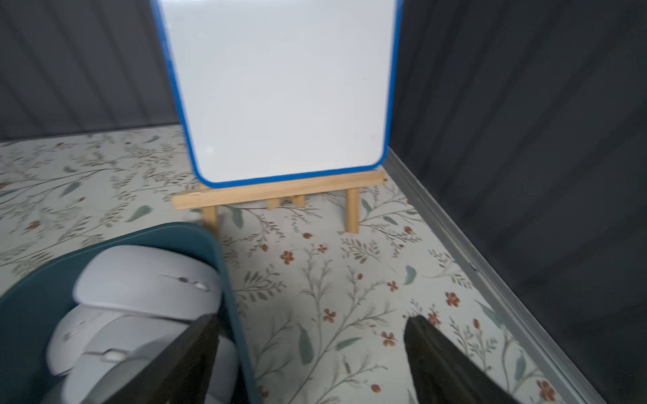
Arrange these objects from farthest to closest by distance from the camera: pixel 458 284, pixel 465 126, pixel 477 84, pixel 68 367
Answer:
pixel 465 126 > pixel 477 84 > pixel 458 284 > pixel 68 367

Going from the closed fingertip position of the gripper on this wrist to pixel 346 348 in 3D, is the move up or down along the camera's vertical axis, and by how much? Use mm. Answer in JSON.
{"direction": "down", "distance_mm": 88}

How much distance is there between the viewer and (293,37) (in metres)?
0.193

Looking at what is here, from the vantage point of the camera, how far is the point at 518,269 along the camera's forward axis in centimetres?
29.6

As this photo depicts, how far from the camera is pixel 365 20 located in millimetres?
202

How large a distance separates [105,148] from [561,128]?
639mm

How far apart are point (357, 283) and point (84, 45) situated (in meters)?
0.515

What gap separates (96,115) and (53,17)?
13.7 cm

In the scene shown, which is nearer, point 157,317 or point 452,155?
point 157,317

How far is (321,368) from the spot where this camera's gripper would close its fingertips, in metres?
0.153

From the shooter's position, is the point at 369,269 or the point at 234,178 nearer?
the point at 234,178

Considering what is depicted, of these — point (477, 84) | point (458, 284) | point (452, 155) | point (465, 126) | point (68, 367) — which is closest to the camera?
point (68, 367)

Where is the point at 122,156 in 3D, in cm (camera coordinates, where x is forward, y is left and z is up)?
(38.1, 32.2, 6.5)

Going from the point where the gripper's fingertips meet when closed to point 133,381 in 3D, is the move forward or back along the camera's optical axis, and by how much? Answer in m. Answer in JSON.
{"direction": "back", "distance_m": 0.040}

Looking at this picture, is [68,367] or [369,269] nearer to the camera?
[68,367]

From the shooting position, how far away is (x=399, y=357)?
22.3cm

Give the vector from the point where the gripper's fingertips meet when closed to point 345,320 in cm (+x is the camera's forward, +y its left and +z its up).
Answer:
(14.6, -3.4, -7.1)

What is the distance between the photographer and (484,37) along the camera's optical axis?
0.295 m

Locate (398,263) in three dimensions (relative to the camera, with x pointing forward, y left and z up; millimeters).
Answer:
(290, -109, -78)

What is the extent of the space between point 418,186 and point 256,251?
30.0cm

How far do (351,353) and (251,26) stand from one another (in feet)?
0.947

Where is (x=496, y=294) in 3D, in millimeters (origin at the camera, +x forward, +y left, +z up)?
(282, -228, -112)

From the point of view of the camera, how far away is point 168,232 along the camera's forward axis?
22.3 centimetres

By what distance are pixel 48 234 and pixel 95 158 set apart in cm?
14.2

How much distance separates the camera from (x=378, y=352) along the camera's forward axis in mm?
224

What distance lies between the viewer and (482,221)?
1.098 feet

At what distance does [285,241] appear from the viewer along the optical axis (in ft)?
0.978
